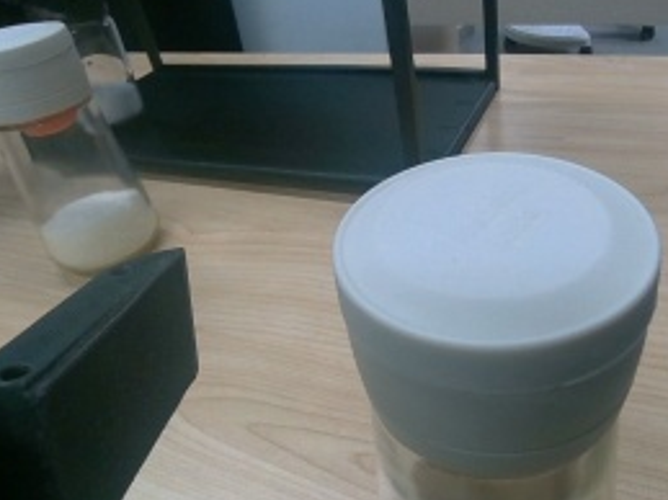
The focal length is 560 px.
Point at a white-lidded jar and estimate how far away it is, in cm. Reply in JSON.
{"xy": [499, 310], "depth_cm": 8.8}
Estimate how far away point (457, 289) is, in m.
0.092
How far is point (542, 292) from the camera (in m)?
0.090
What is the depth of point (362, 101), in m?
0.513
